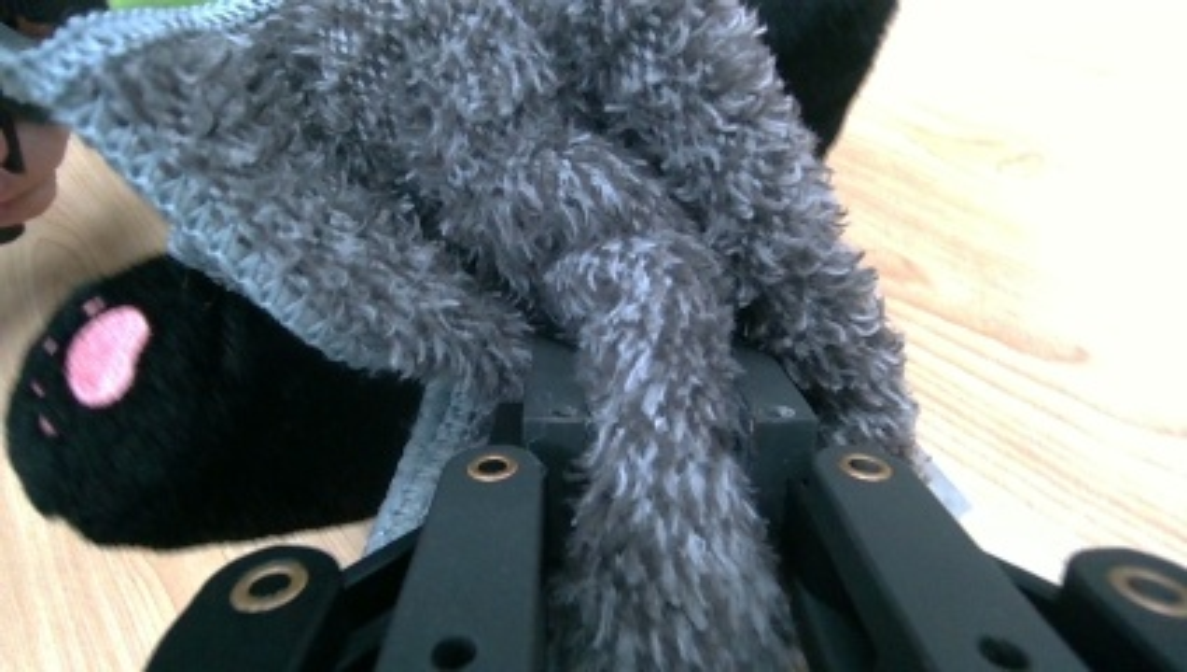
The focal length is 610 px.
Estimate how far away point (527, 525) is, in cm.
6.1
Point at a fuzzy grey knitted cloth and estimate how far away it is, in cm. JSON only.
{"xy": [438, 169], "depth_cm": 9.7}
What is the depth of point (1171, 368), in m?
0.160
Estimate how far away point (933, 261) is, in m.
0.191
